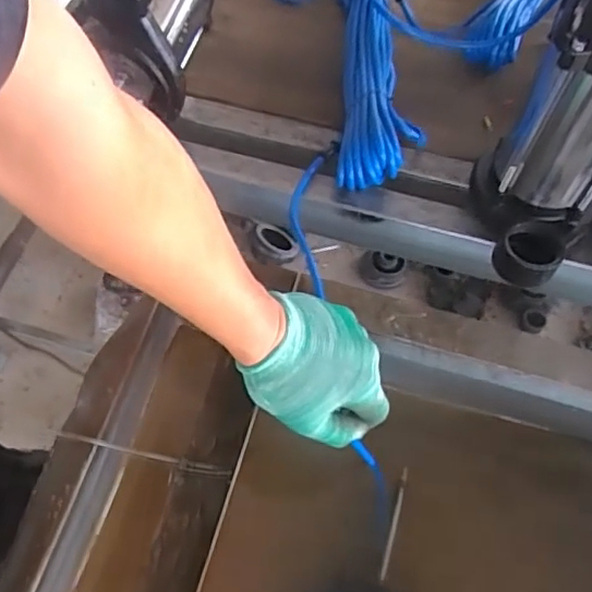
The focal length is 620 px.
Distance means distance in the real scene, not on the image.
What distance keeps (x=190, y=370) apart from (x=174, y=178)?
14.84 inches

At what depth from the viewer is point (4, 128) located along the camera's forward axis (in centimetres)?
26.4

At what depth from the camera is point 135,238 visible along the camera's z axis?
320mm

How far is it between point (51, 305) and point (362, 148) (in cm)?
105.6

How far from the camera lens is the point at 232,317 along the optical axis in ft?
1.310

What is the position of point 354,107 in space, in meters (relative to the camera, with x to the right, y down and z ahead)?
(0.056, -0.186, 0.649)

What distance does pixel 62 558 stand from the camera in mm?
476

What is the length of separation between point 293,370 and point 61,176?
0.228 m

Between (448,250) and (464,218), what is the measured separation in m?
0.033

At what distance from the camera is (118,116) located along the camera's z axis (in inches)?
10.92

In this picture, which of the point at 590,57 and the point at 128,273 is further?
the point at 590,57

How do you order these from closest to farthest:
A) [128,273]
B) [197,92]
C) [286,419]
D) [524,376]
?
[128,273]
[286,419]
[524,376]
[197,92]

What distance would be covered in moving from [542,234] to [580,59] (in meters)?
0.158

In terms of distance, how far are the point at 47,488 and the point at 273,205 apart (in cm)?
35.4

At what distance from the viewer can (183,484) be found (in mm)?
477

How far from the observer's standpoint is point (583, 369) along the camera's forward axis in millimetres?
555

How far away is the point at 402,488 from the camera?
628 millimetres

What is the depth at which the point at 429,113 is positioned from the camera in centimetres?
73.1

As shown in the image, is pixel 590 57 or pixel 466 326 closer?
pixel 590 57

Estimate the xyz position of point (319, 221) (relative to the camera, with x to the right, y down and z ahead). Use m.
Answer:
(0.023, -0.075, 0.663)

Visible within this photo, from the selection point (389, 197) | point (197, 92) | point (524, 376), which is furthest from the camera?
point (197, 92)

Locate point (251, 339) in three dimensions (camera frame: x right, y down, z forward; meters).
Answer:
(-0.032, 0.031, 0.425)

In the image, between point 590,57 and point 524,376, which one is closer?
point 590,57
